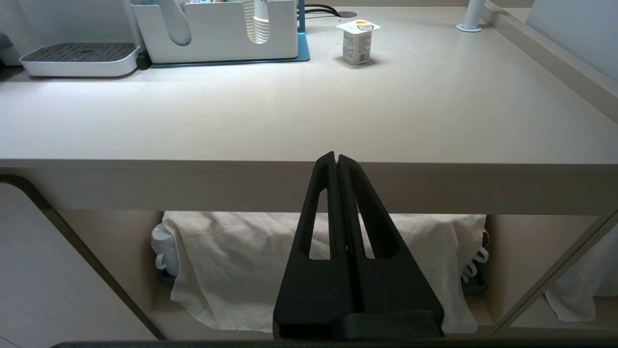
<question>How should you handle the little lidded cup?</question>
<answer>Grip its sides gently and keep it upright so it isn't crushed or spilled.</answer>
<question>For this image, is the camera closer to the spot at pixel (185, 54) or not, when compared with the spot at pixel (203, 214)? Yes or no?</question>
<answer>yes</answer>
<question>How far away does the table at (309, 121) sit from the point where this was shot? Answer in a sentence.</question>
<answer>It's 44.3 centimetres away.</answer>
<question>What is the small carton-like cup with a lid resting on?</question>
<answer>The pale countertop</answer>
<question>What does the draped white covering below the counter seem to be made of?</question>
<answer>It seems to be made of soft fabric.</answer>
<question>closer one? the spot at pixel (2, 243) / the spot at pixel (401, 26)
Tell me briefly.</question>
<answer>Going with the spot at pixel (2, 243).</answer>
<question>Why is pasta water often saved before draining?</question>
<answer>Its starch helps thicken sauce</answer>
